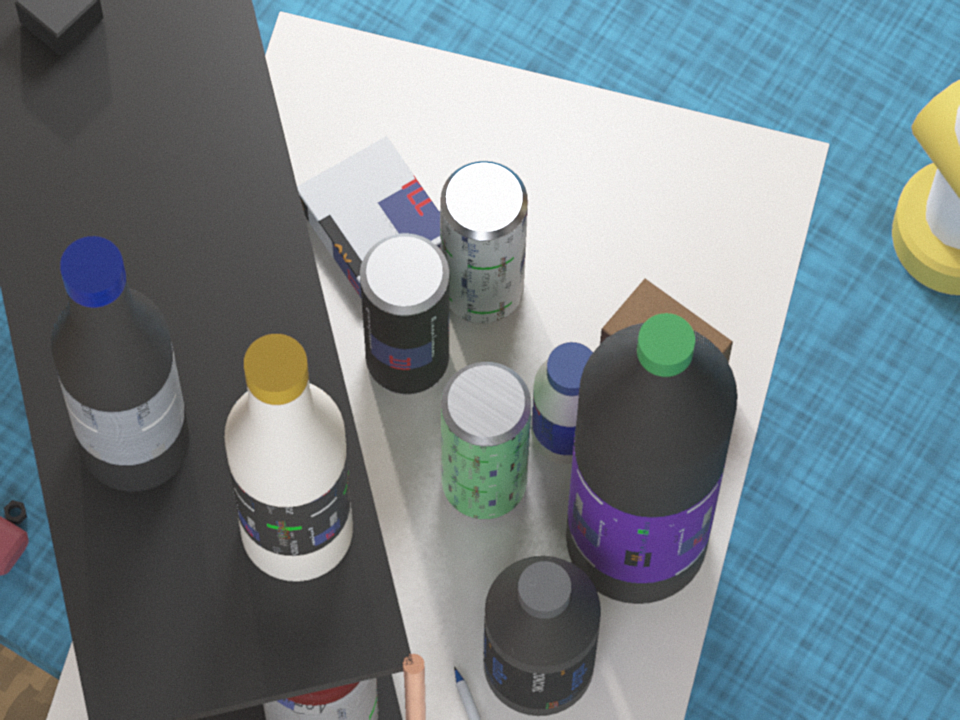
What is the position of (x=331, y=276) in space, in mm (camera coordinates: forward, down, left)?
(2108, -53, 95)

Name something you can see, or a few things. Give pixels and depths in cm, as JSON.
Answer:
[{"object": "bottle", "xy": [649, 458], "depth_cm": 180.5}]

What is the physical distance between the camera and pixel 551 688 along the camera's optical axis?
194.5cm

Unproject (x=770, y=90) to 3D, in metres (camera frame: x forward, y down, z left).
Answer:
(2.161, -0.176, -0.190)

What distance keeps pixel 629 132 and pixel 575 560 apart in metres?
0.302

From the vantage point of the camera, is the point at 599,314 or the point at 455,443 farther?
the point at 599,314

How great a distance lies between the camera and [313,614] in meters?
1.761

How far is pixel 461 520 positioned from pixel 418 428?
67mm

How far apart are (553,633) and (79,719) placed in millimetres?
307

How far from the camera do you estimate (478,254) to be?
199.4cm

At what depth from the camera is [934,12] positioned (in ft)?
7.167

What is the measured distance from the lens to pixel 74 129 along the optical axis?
6.139 feet

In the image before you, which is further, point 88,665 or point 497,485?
point 497,485

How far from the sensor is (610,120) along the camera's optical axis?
2.152m

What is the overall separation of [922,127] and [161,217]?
0.472 meters

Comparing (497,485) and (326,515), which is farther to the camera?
(497,485)

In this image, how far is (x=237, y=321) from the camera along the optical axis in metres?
1.826

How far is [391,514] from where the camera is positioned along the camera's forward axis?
2.046m
